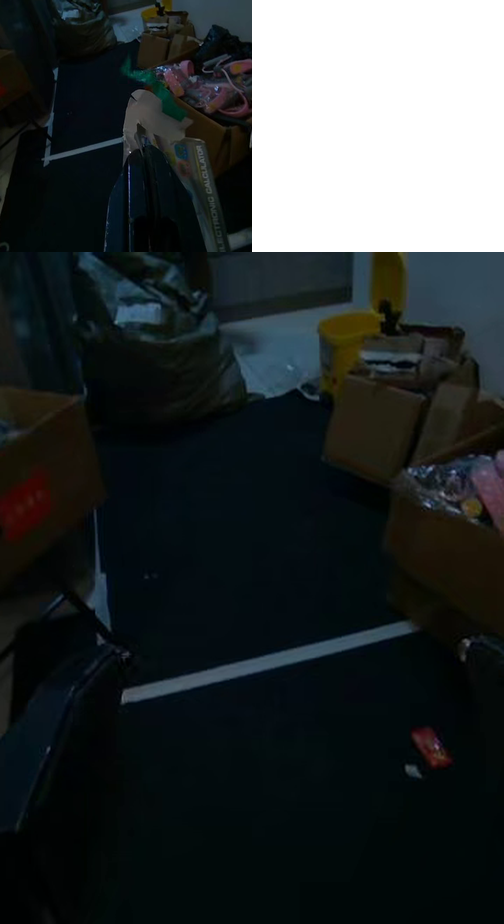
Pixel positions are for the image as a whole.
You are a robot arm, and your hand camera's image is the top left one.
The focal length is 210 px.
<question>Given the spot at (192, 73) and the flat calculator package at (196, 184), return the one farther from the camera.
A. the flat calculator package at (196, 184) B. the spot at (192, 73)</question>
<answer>B.</answer>
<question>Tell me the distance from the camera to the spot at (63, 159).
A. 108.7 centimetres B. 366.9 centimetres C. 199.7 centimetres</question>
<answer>A.</answer>
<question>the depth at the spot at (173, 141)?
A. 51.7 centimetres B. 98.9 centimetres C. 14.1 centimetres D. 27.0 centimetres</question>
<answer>C.</answer>
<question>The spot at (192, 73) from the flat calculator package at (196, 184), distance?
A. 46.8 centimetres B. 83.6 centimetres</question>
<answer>B.</answer>
